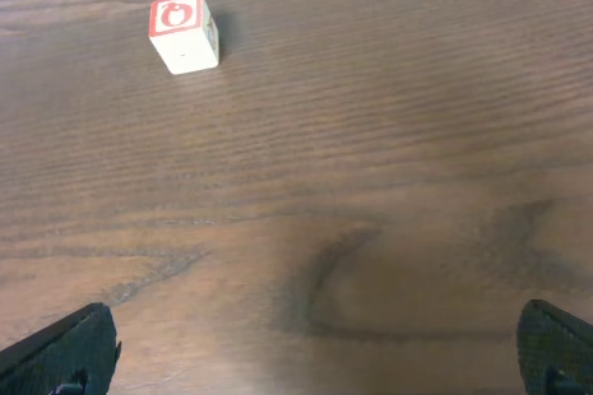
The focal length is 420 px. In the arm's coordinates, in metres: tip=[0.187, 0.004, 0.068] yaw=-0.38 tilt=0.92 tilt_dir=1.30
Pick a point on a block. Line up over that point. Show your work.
Block: at (184, 38)
Where the gripper would land: (338, 363)
Gap right in the image ~ -0.078 m
Gap up in the image ~ 0.160 m
Image right, in the arm's axes = (cos(yaw), sin(yaw)) = (cos(-0.38), sin(-0.38)) = (0.929, -0.371)
Image up, in the arm's axes = (-sin(yaw), cos(yaw)) = (0.371, 0.929)
Move = gap right * image right + gap up * image up = -0.078 * (0.929, -0.371) + 0.160 * (0.371, 0.929) = (-0.013, 0.178) m
Goal = tip + move = (0.187, 0.004) + (-0.013, 0.178) = (0.174, 0.182) m
Distance to move = sqrt((-0.013)**2 + 0.178**2) = 0.178 m
Already lined up (within 0.02 m)? 0.178 >= 0.02, so no
